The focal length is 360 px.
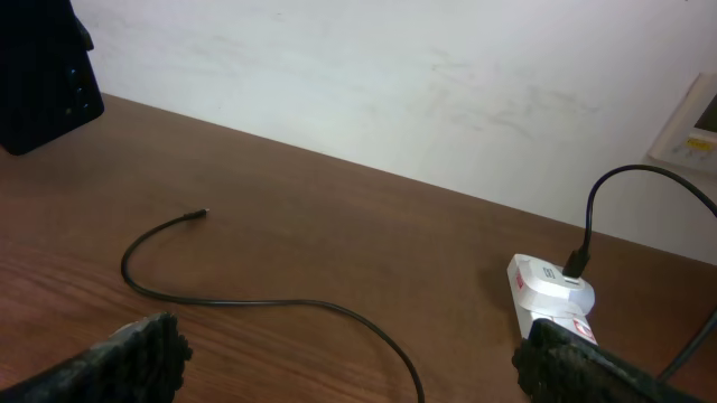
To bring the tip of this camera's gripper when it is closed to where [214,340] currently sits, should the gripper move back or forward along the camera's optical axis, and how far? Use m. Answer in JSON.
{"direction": "forward", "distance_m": 0.185}

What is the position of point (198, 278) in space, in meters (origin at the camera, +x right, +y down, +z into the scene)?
(-0.143, 0.071, 0.331)

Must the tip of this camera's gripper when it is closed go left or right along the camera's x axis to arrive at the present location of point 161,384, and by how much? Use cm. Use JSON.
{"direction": "left", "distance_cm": 4.6}

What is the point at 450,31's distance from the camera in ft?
1.725

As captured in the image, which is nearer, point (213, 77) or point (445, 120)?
point (445, 120)

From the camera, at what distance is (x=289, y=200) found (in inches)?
18.99

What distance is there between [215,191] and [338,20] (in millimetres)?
316

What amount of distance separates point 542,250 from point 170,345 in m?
0.528

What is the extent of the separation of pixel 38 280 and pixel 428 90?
1.706ft

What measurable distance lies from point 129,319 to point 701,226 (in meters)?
0.787

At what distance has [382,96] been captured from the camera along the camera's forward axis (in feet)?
1.926

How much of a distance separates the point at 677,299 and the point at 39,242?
736mm

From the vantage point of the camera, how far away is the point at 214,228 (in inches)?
15.61

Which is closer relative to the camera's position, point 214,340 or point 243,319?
point 214,340

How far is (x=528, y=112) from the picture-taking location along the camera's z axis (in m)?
0.553

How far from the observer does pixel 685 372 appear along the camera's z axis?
1.187 ft

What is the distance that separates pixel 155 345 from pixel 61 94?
0.894 feet

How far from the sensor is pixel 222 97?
2.103 ft

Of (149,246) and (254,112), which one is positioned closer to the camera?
(149,246)

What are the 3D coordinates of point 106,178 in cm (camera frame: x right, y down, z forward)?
(-30.0, -2.6, 43.5)

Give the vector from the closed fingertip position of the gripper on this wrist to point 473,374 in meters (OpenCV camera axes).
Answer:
(0.099, 0.112, 0.209)

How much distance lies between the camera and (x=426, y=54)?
0.546 metres

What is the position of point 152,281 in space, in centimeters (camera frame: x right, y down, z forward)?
(-17.7, 7.1, 31.7)

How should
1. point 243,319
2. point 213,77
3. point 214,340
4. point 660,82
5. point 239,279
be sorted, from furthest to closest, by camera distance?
point 213,77 → point 660,82 → point 239,279 → point 243,319 → point 214,340

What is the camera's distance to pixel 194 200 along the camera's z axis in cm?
43.5

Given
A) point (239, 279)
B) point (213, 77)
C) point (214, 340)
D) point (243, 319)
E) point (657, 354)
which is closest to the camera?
point (214, 340)

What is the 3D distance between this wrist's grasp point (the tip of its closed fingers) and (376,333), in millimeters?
240
